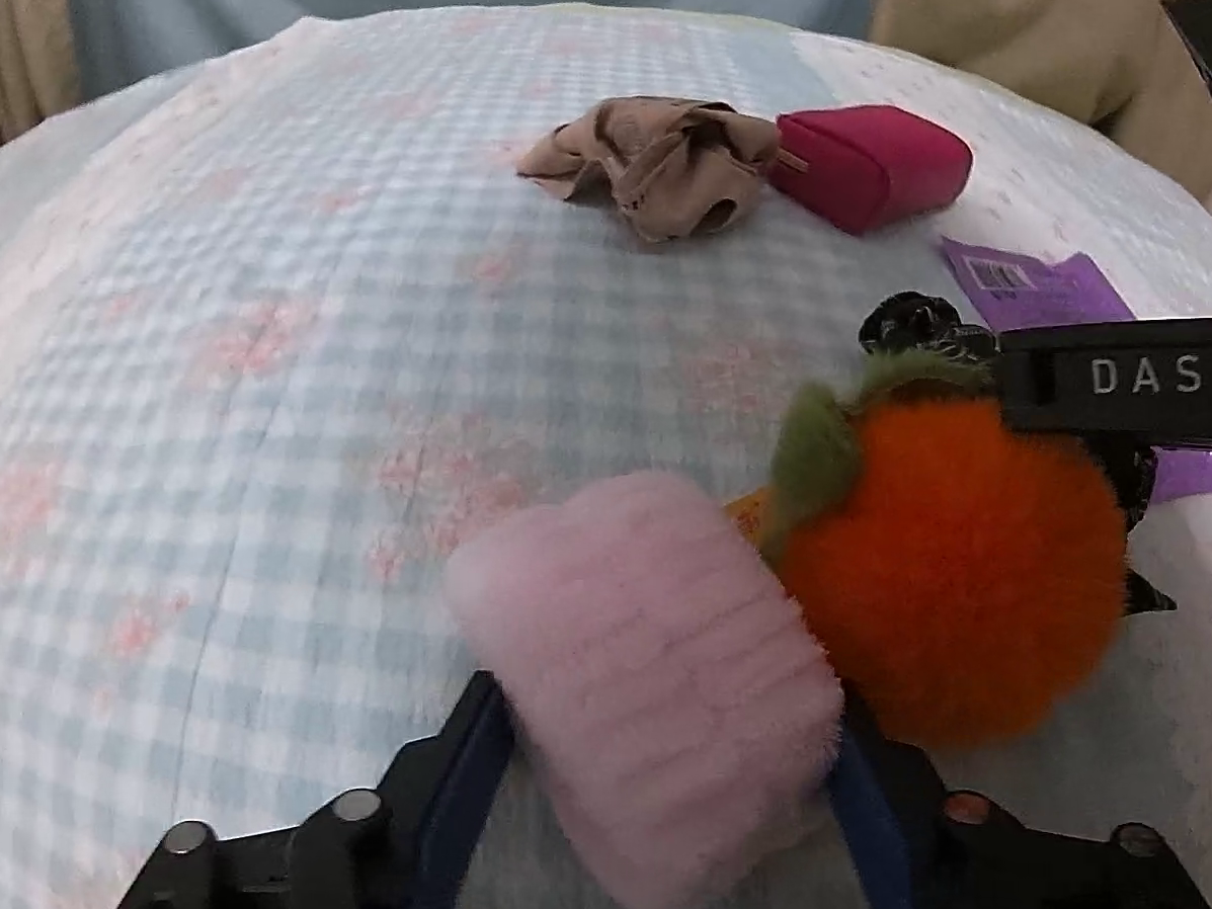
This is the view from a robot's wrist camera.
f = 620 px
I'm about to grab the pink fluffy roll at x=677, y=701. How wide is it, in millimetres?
I'd estimate 54 millimetres.

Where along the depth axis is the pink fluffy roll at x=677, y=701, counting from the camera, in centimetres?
Roughly 9.9 centimetres from the viewpoint.

